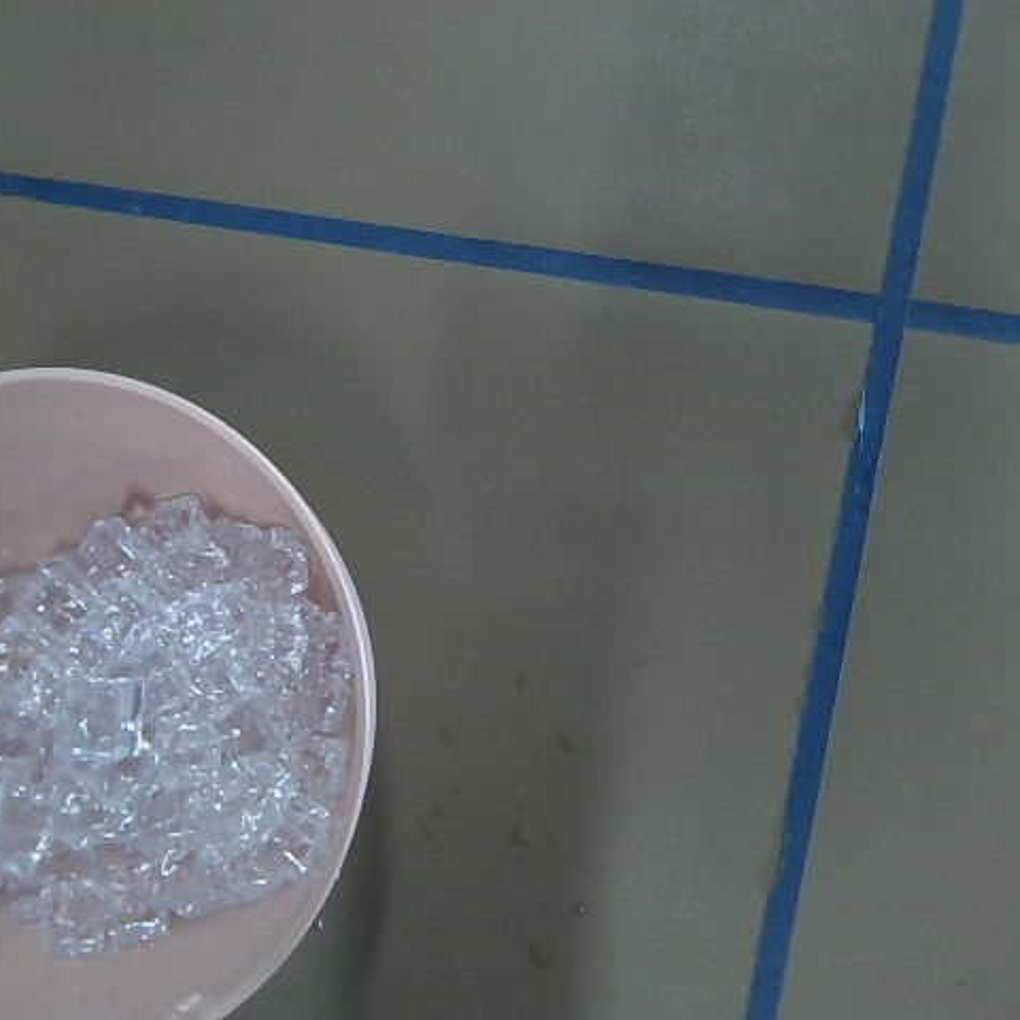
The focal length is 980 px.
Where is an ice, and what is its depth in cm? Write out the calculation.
Location: (124, 755)
Edges: (50, 560), (186, 917)
Apparent size = √((186 − 50)² + (917 − 560)²) = 382 px
Real size ≈ 13.0 cm
Depth = focal length × real size ÷ apparent size = 980 × 13.0 ÷ 382 = 33.4 cm
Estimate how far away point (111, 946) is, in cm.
32.9
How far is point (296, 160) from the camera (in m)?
0.385
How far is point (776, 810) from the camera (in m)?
0.340
